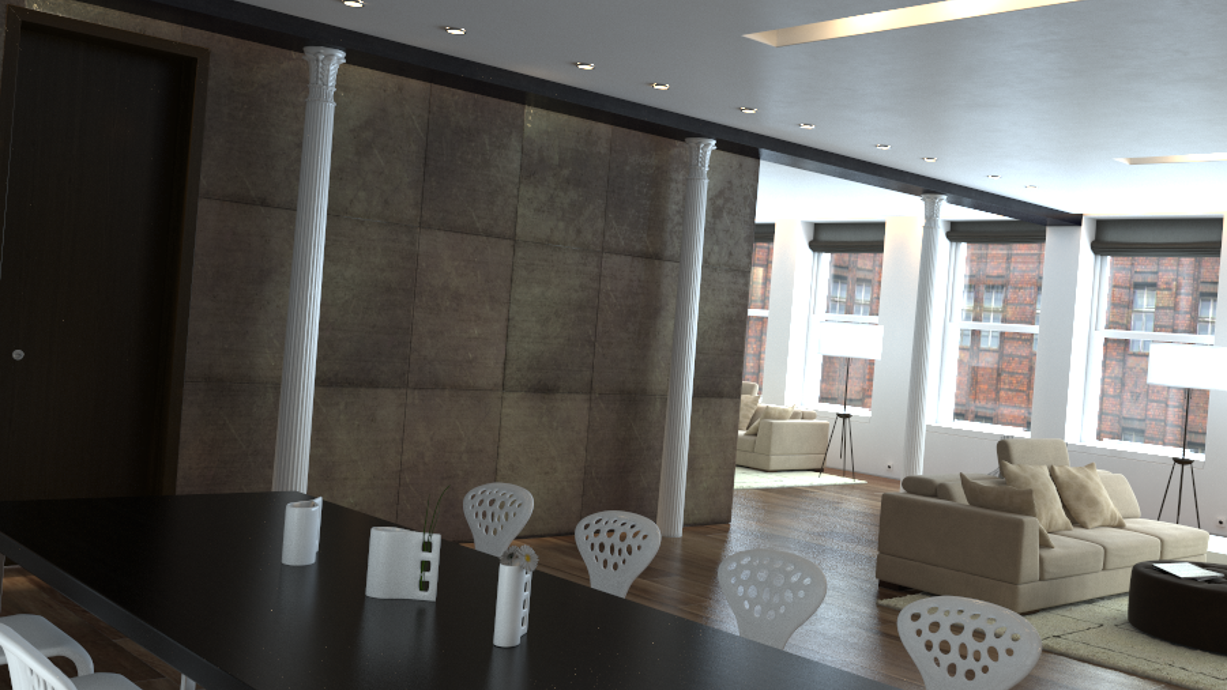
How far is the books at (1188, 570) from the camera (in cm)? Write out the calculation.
Edges: (1154, 567), (1223, 574)
Actual size: about 38.5 cm
Size in pixels = sqrt((1223 - 1154)^2 + (574 - 567)^2) = 69 px
Focal length: about 1210 px
Distance from the camera = focal length * actual size / size in pixels = 1210 * 38.5 / 69 = 675.1 cm
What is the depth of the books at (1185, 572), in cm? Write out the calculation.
Edges: (1154, 565), (1224, 576)
Actual size: about 39.7 cm
Size in pixels = sqrt((1224 - 1154)^2 + (576 - 565)^2) = 71 px
Distance from the camera = focal length * actual size / size in pixels = 1210 * 39.7 / 71 = 676.6 cm
